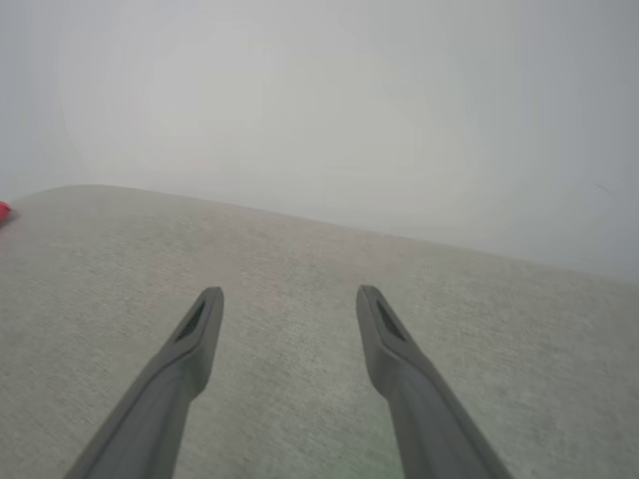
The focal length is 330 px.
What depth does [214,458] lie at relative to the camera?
0.457ft

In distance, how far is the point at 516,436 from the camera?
0.15 meters

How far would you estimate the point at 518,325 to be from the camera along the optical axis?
0.697ft

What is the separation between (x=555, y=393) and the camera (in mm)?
173

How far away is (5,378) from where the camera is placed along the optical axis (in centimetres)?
16.6

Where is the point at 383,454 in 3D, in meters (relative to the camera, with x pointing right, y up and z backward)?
(0.028, -0.093, -0.145)

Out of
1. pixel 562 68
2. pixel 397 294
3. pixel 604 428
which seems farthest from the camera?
pixel 562 68

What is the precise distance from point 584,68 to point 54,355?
49.0cm

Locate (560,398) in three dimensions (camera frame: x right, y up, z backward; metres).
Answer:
(0.117, -0.078, -0.170)

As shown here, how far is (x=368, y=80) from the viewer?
391mm

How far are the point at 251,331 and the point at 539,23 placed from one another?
373mm

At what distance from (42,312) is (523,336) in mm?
316

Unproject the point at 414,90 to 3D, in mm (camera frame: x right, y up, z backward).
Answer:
(107, 170, -386)

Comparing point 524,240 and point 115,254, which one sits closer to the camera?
point 115,254

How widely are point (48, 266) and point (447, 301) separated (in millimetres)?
322

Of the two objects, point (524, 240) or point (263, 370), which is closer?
point (263, 370)

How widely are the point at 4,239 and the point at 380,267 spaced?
15.06 inches

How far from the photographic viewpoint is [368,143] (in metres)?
0.43

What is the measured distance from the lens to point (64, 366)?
0.17m

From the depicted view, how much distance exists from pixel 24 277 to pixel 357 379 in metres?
0.28

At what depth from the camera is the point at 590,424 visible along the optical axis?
15.9 centimetres

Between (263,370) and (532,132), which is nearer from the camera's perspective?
(263,370)

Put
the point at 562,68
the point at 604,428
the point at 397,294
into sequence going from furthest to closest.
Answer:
the point at 562,68, the point at 397,294, the point at 604,428
